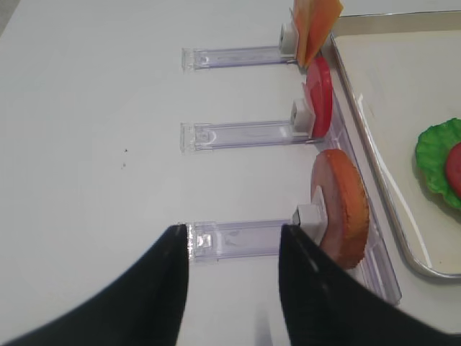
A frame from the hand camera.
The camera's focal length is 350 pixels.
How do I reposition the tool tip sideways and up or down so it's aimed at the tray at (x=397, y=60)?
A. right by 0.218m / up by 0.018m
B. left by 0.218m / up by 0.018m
A
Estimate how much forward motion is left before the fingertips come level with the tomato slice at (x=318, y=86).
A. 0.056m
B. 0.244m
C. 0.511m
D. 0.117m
B
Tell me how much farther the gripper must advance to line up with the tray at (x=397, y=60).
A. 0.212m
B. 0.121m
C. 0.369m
C
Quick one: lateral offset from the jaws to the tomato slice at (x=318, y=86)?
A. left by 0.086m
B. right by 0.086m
B
